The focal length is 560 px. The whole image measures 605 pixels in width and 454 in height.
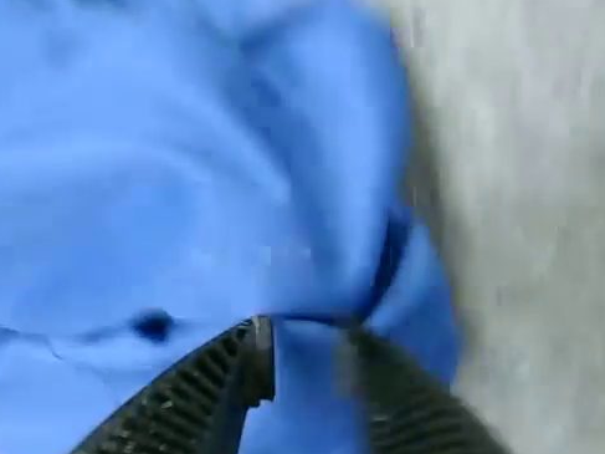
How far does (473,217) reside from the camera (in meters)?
0.219

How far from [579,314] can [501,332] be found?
2.9 centimetres

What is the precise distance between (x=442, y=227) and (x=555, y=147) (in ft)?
0.170

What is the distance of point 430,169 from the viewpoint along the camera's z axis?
224 mm

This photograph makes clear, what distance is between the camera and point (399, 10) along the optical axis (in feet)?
0.768

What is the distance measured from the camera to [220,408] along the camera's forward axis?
98 millimetres

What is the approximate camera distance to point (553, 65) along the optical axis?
0.731 feet

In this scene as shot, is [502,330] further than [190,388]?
Yes

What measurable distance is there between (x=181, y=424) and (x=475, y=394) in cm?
14.7

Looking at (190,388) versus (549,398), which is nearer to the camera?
(190,388)

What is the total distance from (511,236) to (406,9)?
10.1 cm

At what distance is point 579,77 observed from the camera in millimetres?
221

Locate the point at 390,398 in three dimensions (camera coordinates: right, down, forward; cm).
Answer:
(1.6, 3.0, 9.9)

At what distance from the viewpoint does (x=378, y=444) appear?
87 mm

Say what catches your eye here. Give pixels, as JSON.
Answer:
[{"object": "blue shirt", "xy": [162, 136]}]

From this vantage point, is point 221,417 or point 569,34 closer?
point 221,417

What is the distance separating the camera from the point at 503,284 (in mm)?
214

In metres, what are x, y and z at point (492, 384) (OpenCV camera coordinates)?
(0.070, 0.058, 0.209)
